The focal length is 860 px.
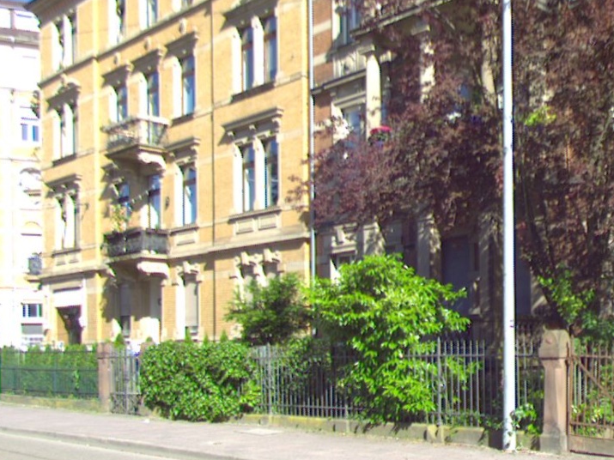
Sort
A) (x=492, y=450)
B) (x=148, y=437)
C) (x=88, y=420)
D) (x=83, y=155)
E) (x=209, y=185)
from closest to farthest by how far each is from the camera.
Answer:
(x=492, y=450), (x=148, y=437), (x=88, y=420), (x=209, y=185), (x=83, y=155)

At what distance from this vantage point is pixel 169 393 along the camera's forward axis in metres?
17.6

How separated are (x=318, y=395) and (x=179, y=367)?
2.97m

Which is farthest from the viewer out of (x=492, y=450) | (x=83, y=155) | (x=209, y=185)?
(x=83, y=155)

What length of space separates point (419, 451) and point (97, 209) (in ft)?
84.8

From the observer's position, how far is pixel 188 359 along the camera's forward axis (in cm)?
1711

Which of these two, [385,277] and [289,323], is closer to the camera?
[385,277]

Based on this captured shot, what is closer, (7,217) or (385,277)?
(385,277)

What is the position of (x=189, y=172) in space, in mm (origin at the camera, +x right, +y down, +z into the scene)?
(-3911, -1854, 30981)

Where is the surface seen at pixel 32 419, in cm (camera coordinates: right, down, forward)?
(-592, 406, 1958)

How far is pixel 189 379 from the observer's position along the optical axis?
17.2m

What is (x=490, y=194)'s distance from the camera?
51.6 ft

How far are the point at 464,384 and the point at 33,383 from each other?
1495 centimetres

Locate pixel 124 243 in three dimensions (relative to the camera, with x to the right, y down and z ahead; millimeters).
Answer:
(-6150, 521, 31028)

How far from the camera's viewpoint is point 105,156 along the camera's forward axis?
32.4 metres

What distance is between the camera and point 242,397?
15.7m

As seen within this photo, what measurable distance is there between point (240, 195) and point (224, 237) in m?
1.37

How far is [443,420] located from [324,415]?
2.82 metres

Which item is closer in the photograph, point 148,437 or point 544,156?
point 544,156

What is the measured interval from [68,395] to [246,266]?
262 inches

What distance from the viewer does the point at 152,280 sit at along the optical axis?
32202mm

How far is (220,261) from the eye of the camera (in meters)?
27.8

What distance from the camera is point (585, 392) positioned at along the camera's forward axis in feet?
36.5
